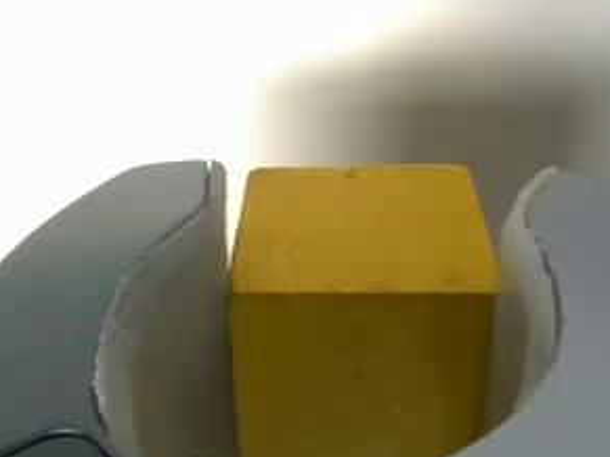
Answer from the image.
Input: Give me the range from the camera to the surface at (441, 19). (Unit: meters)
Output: 0.21 m.
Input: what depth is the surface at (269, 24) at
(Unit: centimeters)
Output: The surface at (269, 24) sits about 21 cm away.
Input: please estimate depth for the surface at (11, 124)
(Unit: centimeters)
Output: 23 cm or so.
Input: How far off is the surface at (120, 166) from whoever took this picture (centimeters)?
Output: 24 cm, roughly.
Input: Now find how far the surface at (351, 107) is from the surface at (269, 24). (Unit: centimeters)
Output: About 3 cm, straight-line.
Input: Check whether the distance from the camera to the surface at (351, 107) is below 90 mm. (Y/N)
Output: N
